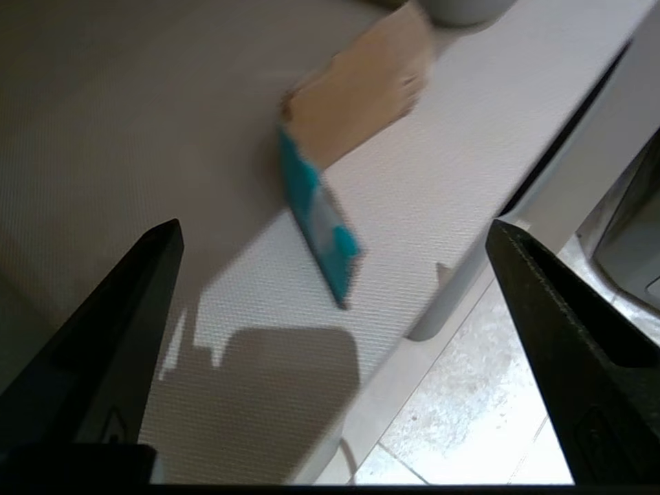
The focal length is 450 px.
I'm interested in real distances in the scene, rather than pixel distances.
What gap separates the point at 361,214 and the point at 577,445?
111mm

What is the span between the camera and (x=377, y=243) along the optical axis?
170 mm

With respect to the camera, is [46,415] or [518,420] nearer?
[46,415]

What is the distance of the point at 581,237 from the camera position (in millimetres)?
640

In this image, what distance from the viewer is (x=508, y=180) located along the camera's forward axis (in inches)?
7.35

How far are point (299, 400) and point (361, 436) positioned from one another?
446mm

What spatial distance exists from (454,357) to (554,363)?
51.1cm

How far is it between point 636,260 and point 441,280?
50.7cm

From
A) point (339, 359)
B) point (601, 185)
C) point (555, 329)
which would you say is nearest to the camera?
point (555, 329)

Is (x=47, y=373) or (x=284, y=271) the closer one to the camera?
(x=47, y=373)

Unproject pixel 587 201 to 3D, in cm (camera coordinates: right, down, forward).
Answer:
(29.7, -5.4, 53.7)

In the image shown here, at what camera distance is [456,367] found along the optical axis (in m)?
0.570

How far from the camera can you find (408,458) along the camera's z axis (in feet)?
1.740

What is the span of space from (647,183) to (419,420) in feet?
1.235

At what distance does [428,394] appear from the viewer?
0.557m

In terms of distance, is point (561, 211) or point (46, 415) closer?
point (46, 415)

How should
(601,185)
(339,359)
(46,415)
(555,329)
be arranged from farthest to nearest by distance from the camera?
1. (601,185)
2. (339,359)
3. (555,329)
4. (46,415)

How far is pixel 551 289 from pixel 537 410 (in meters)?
0.525

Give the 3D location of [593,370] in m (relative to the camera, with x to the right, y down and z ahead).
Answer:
(0.045, 0.021, 0.079)

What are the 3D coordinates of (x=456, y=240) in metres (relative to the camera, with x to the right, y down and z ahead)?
(0.047, -0.003, 0.171)

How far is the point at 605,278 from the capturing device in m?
0.613

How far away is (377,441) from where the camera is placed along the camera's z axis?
544 millimetres

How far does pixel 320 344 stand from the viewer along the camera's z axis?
153 mm
